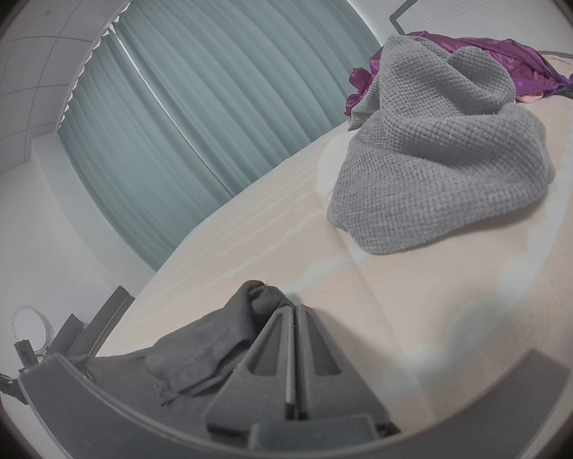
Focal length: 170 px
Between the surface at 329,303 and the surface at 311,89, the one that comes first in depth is the surface at 329,303.
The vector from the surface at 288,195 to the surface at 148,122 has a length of 1.709 m.
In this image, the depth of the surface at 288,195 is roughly 0.317 m.
